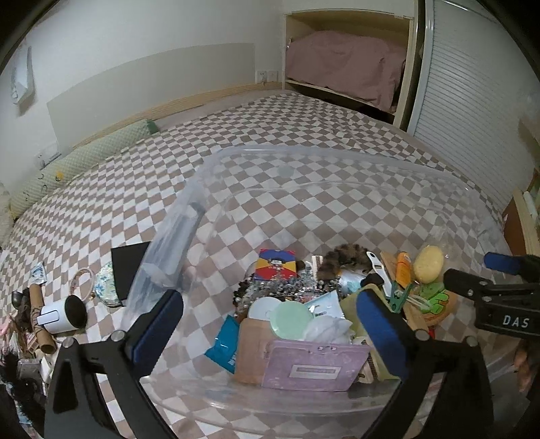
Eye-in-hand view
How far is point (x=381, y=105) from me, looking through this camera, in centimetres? Depth: 77.2 centimetres.
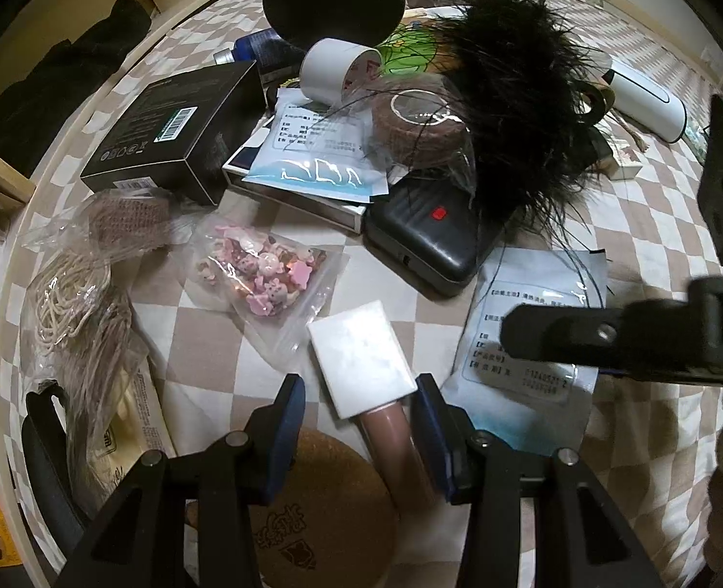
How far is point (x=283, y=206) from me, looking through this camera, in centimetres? Depth: 15.3 centimetres.
